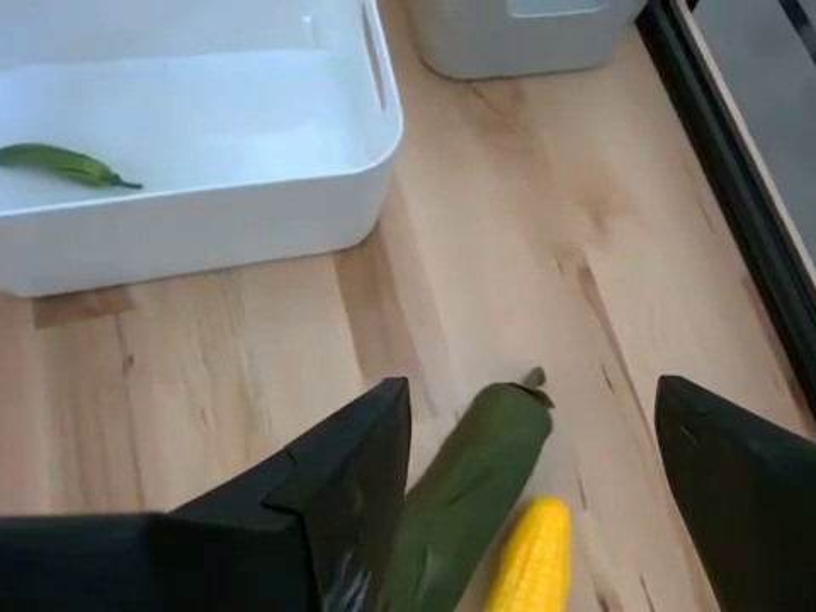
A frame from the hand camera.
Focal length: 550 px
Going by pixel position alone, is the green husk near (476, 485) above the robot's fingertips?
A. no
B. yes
A

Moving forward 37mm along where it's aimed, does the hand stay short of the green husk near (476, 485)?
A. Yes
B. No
A

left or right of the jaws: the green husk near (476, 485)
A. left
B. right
A

